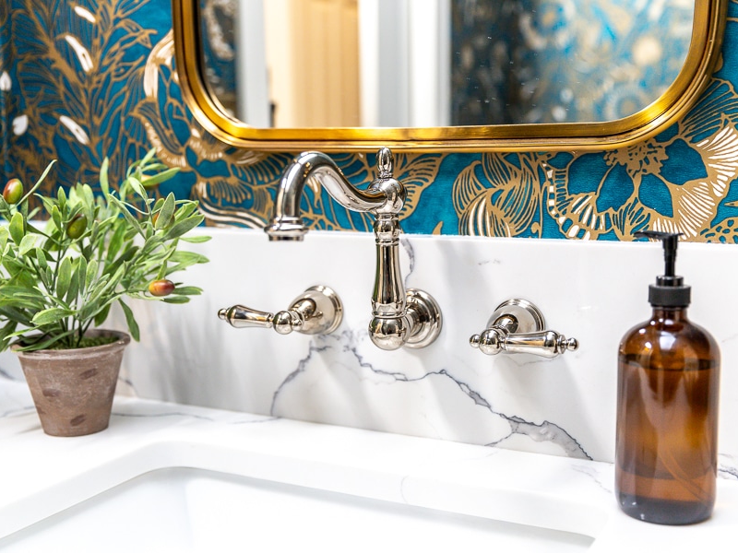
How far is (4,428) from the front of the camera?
39.9 inches

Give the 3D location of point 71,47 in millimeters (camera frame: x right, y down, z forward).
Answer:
(-420, -324, 1138)

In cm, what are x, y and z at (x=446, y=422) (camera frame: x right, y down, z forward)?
(9, 17, 94)

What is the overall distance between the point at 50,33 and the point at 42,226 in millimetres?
277

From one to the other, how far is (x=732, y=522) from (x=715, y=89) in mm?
406

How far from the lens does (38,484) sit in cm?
83

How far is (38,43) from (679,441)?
3.29ft

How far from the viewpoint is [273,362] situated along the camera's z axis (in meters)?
1.03

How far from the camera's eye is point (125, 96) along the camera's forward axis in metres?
1.11

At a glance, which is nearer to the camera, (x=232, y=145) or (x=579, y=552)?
(x=579, y=552)

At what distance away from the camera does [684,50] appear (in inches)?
31.1

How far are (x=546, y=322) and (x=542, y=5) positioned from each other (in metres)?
0.33

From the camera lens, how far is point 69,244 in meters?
0.96

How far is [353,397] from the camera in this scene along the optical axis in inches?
38.8

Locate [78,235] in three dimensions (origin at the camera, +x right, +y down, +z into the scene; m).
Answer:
(-0.35, -0.05, 0.96)

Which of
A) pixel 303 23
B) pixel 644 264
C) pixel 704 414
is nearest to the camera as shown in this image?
pixel 704 414

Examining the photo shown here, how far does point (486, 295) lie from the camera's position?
2.93 feet

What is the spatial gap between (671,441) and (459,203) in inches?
13.9

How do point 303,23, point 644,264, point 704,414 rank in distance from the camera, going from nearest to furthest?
point 704,414
point 644,264
point 303,23

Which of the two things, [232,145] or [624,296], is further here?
[232,145]

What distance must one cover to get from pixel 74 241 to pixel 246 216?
216 millimetres

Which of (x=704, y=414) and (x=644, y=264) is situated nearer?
(x=704, y=414)

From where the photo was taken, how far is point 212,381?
107 centimetres
